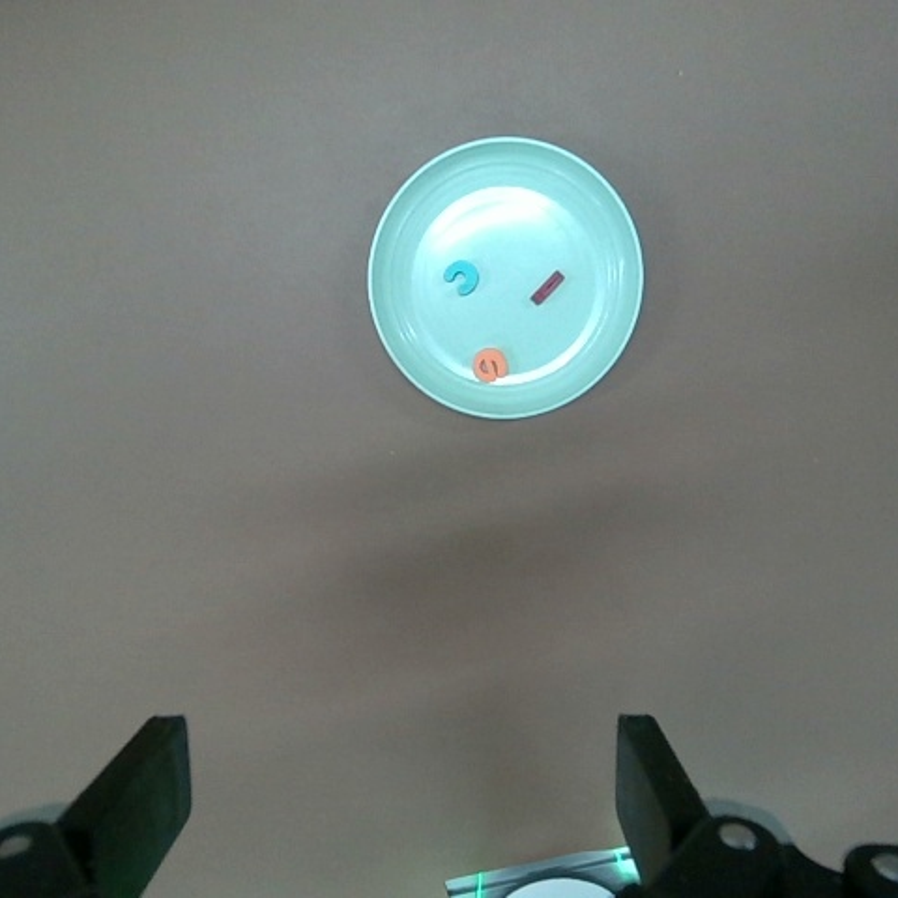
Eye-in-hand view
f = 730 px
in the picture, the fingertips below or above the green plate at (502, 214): below
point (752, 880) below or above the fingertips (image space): below
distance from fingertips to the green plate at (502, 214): 0.437 metres
